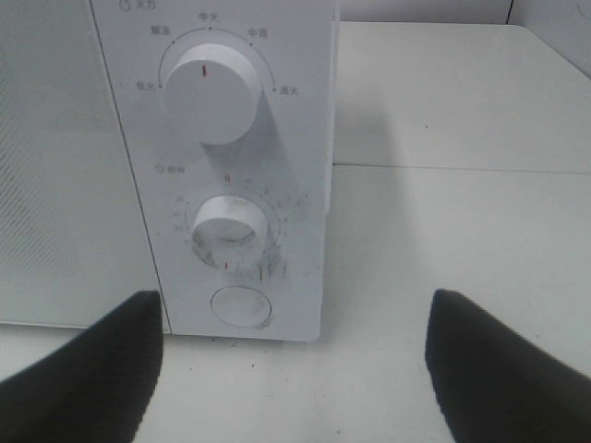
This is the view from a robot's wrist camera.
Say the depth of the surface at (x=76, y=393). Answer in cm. 7
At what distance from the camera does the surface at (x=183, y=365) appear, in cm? 30
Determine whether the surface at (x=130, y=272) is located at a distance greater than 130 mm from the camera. Yes
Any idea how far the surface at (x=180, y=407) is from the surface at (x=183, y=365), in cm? 3
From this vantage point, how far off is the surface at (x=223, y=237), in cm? 22
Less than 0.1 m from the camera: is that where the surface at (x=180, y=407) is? No
